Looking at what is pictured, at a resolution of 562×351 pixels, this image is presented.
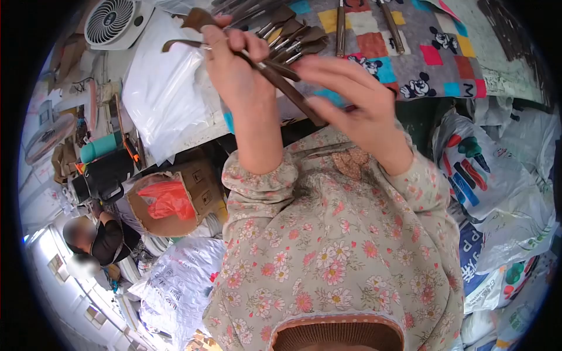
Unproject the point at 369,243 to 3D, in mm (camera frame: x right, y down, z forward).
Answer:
(70, 59, 152)

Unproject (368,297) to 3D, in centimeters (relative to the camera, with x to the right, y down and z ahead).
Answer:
(5.7, 8.9, 10.8)

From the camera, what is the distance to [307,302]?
4.72 inches

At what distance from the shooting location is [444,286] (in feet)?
0.37

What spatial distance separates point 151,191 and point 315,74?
31.09 inches

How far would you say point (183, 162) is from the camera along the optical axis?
651mm

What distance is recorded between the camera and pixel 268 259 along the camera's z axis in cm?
21.1

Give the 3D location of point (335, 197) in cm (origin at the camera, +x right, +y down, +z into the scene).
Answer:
(4.8, 1.8, 20.6)

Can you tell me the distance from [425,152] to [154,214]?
1.26 meters

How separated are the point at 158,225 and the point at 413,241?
1.02 m

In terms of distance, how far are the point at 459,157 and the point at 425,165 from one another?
1.251 ft

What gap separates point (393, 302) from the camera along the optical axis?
0.351 ft

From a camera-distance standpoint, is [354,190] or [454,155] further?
[454,155]

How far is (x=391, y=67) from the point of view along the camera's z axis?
215mm

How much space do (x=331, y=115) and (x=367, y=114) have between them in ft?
0.12

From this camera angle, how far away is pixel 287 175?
0.27 meters

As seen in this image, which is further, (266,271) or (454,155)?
(454,155)

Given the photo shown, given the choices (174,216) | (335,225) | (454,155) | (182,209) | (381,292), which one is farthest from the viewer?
(174,216)

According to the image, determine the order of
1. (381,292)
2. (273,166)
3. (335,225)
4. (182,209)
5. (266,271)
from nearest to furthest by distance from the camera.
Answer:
1. (381,292)
2. (335,225)
3. (266,271)
4. (273,166)
5. (182,209)

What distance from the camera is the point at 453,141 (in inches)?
17.02

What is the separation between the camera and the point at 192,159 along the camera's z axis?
649mm

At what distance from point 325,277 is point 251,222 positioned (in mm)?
165

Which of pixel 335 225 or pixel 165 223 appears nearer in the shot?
pixel 335 225
